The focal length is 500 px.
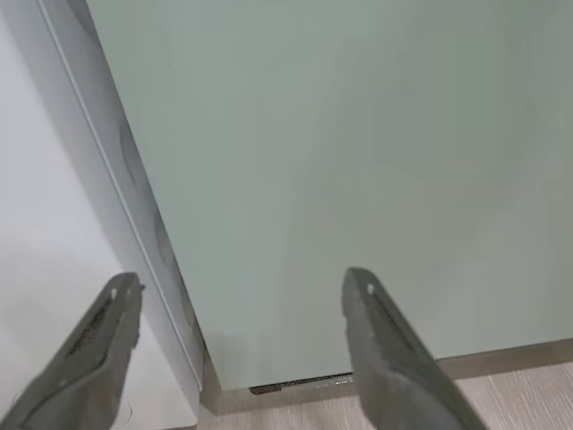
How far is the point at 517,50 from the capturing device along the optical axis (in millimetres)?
287

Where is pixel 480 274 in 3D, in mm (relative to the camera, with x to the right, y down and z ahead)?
(153, 48, 413)

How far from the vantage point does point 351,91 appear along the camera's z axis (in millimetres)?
287

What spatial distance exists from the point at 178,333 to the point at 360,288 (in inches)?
15.29

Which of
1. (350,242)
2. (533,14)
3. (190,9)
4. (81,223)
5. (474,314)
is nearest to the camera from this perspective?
(190,9)

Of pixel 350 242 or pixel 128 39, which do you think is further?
pixel 350 242

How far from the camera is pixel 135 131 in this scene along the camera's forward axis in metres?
0.281

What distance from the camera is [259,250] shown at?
0.358 metres

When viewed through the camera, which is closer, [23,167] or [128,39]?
[128,39]

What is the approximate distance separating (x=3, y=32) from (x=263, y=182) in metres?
0.168

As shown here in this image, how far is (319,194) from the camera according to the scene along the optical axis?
13.11 inches

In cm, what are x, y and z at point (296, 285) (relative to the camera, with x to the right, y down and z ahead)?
(0.7, 5.6, 39.0)

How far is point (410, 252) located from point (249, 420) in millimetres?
284

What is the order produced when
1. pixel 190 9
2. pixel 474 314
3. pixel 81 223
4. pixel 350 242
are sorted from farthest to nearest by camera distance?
pixel 474 314 → pixel 350 242 → pixel 81 223 → pixel 190 9

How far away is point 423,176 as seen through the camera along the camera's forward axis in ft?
1.103

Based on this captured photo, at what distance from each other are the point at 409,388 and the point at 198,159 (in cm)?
24.2

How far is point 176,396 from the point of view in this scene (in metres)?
0.468

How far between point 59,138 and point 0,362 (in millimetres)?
241

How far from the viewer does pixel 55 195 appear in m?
0.294

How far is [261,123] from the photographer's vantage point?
29.1 cm

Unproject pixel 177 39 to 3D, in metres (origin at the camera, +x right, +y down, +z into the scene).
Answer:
(-0.056, -0.090, 0.250)

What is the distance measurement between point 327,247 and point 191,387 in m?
0.231

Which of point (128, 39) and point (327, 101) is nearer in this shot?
point (128, 39)
